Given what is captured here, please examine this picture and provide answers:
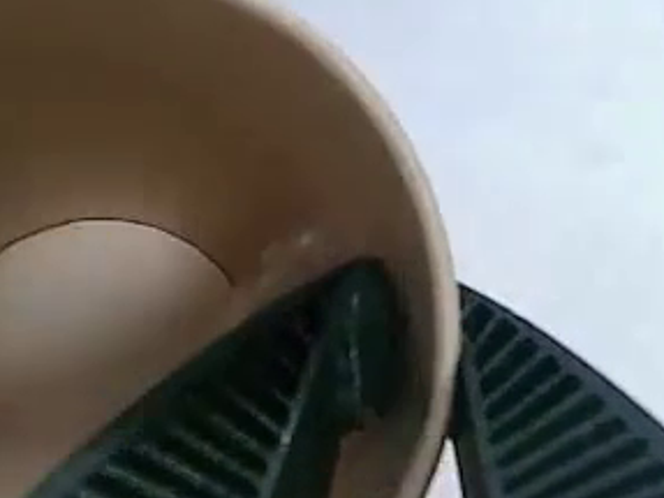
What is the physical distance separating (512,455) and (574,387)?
13mm

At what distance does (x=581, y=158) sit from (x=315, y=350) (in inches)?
9.79

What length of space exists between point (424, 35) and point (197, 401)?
29.2 cm

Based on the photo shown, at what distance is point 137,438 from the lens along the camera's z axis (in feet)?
0.34

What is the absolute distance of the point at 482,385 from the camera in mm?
115

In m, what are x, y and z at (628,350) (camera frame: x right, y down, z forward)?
(0.092, 0.032, 0.323)

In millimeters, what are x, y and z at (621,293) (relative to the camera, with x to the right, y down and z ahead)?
(92, 15, 329)

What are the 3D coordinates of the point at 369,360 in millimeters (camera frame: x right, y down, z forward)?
(5, 13, 128)

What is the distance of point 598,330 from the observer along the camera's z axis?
0.33 m

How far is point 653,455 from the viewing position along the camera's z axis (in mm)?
99

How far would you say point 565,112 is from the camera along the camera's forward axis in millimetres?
357

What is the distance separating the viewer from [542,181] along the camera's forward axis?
350mm

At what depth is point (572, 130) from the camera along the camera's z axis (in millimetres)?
353

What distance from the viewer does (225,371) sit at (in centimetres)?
11.4

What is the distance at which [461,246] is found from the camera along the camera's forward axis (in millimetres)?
349
